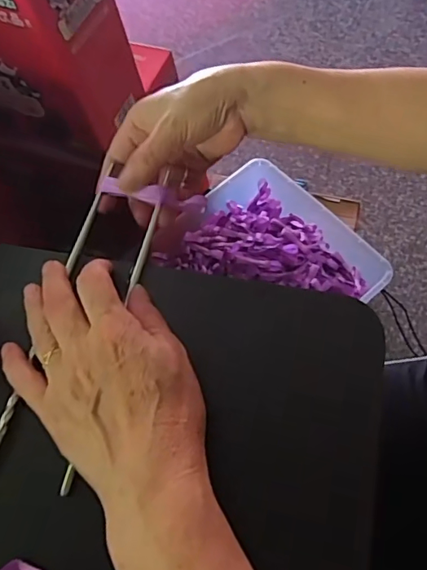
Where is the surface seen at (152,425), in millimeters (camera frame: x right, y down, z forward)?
(-29, 70, 273)

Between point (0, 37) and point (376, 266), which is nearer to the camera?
point (0, 37)

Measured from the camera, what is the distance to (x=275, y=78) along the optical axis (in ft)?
1.180

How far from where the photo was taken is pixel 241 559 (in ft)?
0.833

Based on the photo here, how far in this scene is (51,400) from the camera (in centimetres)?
30.7

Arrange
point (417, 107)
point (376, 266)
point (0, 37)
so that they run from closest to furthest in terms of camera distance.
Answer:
point (417, 107) < point (0, 37) < point (376, 266)

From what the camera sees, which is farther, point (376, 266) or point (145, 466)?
point (376, 266)

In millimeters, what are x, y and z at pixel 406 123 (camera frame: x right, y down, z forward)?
(152, -128, 367)

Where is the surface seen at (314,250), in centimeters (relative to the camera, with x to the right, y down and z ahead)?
(16.8, -5.9, 79.6)

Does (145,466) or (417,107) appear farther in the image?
(417,107)

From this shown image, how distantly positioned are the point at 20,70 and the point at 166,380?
38.5 centimetres

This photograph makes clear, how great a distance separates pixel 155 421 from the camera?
274 millimetres

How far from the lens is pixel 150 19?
168.2cm

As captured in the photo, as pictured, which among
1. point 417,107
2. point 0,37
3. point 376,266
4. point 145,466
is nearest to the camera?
point 145,466

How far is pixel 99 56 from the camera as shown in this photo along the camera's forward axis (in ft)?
1.686

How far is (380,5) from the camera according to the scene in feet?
5.198

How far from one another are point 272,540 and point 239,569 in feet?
0.696

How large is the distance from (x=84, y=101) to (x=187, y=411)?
0.370 m

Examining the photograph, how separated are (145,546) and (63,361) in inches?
4.39

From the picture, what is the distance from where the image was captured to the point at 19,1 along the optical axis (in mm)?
417

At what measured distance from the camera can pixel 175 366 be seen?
0.965 feet

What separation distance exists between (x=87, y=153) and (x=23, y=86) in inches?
4.11

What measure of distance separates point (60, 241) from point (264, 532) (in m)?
0.475
